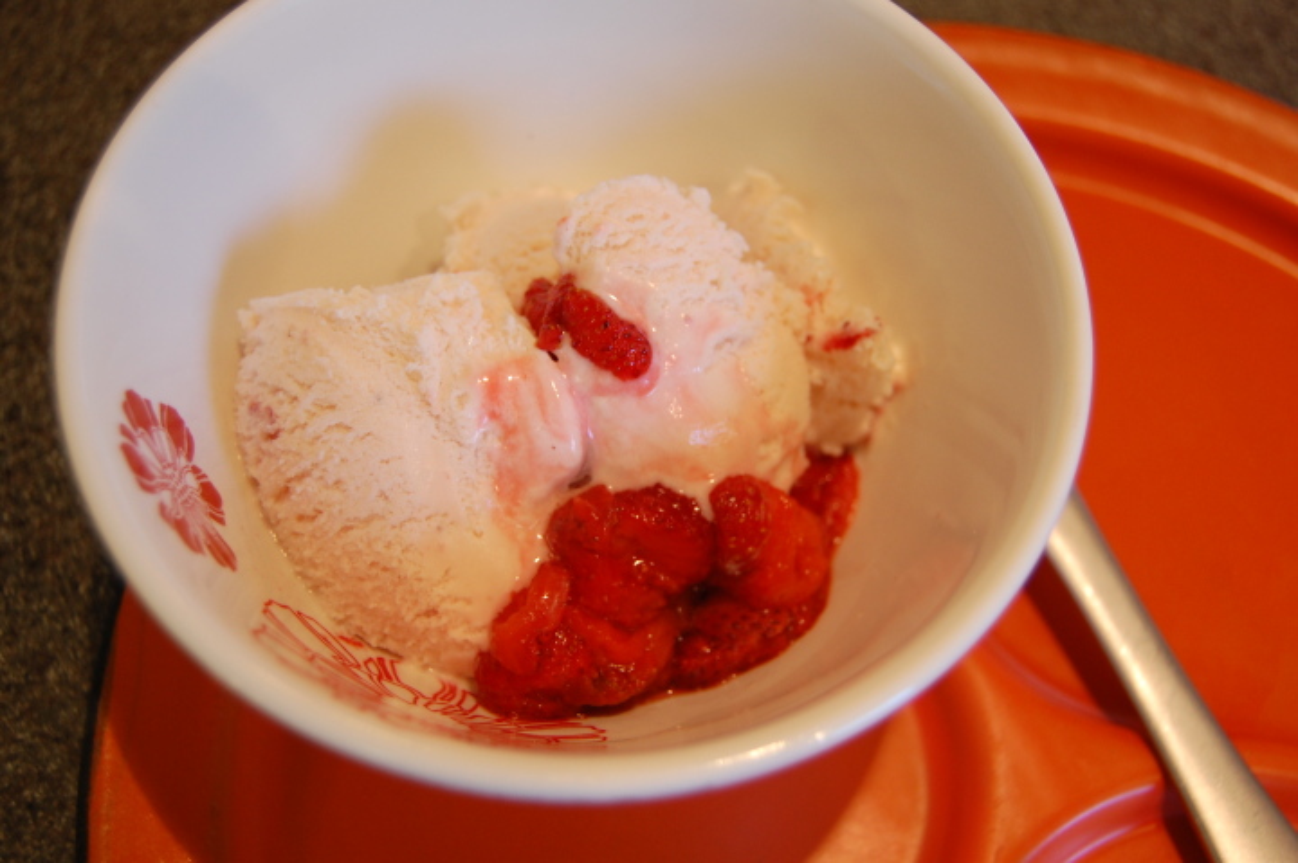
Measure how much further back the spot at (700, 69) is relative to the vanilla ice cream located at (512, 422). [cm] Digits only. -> 2
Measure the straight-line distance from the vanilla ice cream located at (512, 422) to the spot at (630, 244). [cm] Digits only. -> 3
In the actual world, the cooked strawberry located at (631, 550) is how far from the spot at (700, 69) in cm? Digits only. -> 7
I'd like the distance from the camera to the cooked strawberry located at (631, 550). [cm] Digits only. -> 15
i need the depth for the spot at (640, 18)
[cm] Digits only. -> 17
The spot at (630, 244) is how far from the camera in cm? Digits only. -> 16
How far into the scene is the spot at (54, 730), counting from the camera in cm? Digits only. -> 17
